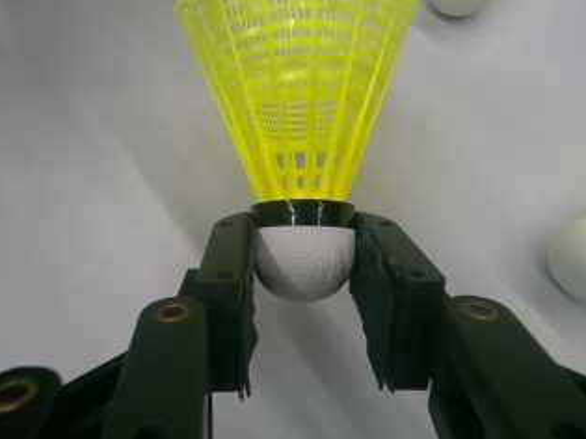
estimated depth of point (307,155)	79 millimetres
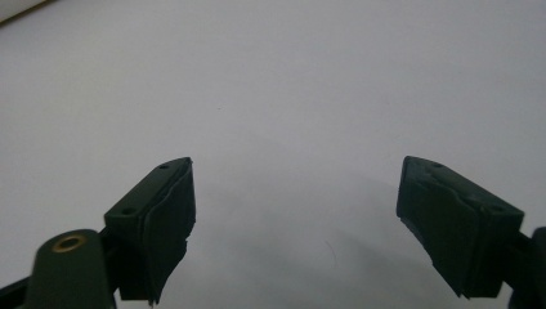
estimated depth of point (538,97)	160 millimetres
